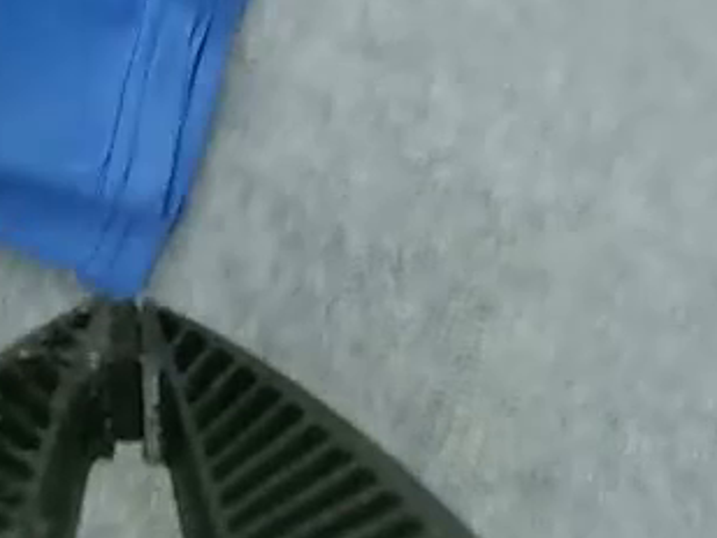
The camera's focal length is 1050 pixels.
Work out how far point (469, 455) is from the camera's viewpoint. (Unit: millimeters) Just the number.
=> 328
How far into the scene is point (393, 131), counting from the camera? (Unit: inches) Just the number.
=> 13.8
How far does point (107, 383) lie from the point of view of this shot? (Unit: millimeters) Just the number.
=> 123
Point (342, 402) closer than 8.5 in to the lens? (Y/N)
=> N
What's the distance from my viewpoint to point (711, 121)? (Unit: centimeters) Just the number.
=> 42.4
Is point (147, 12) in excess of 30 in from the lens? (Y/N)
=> N
